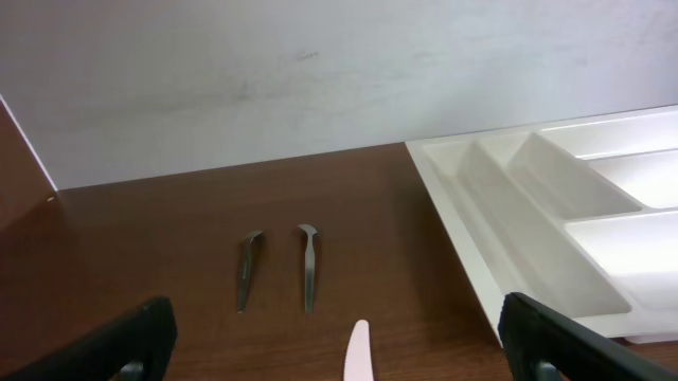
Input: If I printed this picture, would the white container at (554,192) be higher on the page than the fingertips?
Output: Yep
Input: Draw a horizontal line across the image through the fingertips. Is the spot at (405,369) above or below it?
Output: Below
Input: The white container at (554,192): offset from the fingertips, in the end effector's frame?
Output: Right by 25.7 cm; down by 10.9 cm; forward by 29.8 cm
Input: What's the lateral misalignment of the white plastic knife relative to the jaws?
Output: Right by 1.5 cm
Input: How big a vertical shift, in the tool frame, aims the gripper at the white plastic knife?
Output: Down by 16.2 cm
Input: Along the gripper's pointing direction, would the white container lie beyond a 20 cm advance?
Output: Yep
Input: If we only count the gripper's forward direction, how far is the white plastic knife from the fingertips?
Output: About 11.2 cm
